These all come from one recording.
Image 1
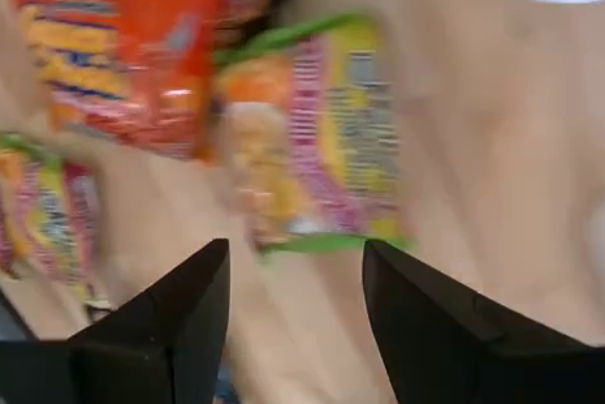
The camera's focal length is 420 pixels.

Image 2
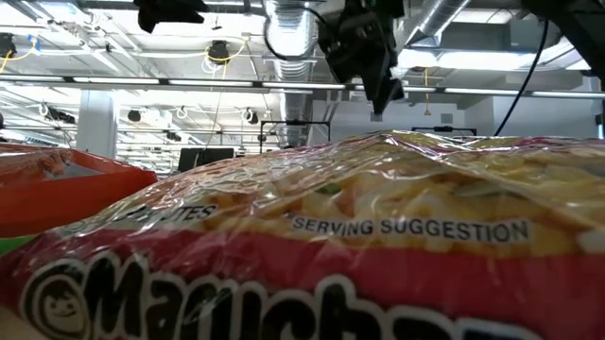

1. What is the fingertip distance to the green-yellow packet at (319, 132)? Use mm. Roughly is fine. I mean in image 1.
148
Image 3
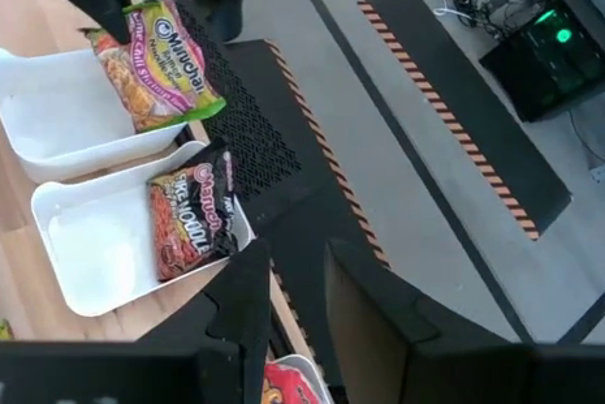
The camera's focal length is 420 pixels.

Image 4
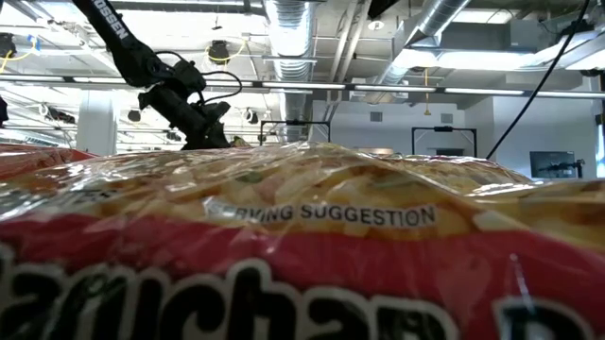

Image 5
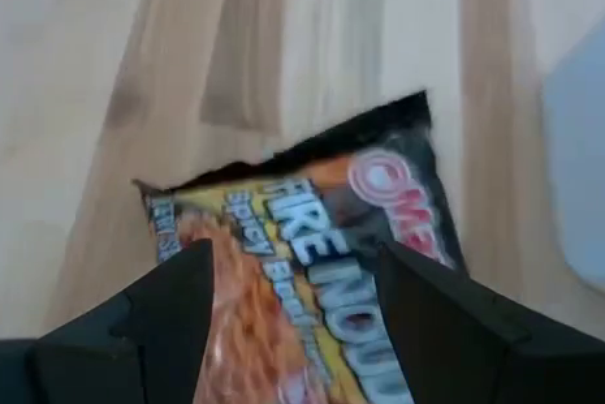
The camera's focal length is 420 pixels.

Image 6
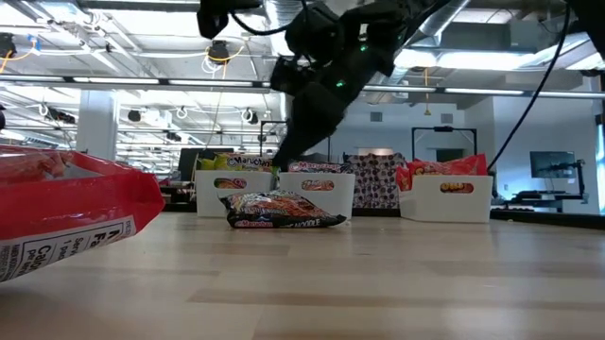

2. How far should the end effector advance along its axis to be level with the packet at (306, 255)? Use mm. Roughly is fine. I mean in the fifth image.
33
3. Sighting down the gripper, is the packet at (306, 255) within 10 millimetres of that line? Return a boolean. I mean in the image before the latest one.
False
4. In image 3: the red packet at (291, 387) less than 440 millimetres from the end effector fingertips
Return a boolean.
True
